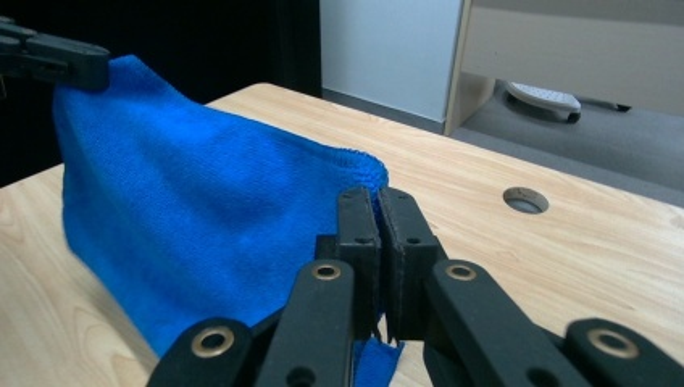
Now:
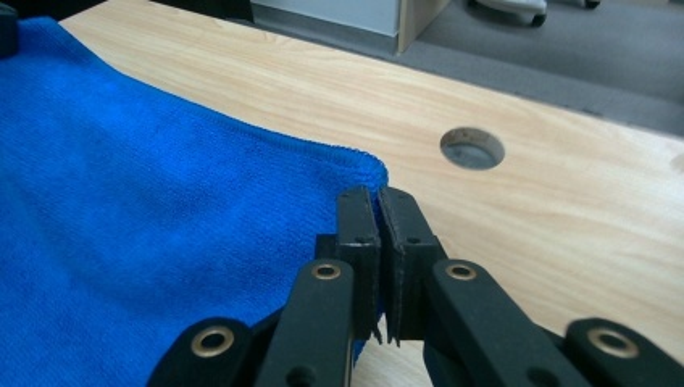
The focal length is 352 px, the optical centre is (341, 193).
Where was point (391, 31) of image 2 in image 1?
[439, 118]
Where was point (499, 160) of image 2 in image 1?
[545, 209]
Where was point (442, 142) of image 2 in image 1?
[504, 195]
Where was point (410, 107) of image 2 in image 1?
[480, 171]
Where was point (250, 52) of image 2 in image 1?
[361, 127]
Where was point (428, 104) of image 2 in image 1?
[492, 170]
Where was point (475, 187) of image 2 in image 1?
[529, 224]
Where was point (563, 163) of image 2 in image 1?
[591, 214]
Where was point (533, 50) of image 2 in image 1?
[569, 143]
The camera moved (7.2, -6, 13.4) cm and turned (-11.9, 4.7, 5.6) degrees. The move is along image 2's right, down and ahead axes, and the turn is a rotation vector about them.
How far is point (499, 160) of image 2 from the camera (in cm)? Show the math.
In image 1: (545, 209)
Lens distortion: small
Without the rotation = (545, 209) rotated by (11.9, -4.7, -5.6) degrees = (508, 118)
Parallax in y = 118 - 160 = -42 px
Pixels from centre = 118 - 193 = -75 px
Depth = (focal length * move down - pixels from centre * move ahead) / parallax = (352 * (-6) - (-75) * 13.4) / (-42) = (-2112 - (-1005)) / (-42) = -1107 / (-42) = 26.4 cm
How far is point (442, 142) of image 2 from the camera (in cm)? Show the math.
In image 1: (504, 195)
Lens distortion: small
Without the rotation = (504, 195) rotated by (11.9, -4.7, -5.6) degrees = (470, 108)
Parallax in y = 108 - 142 = -34 px
Pixels from centre = 108 - 193 = -85 px
Depth = (focal length * move down - pixels from centre * move ahead) / parallax = (352 * (-6) - (-85) * 13.4) / (-34) = (-2112 - (-1139)) / (-34) = -973 / (-34) = 28.6 cm
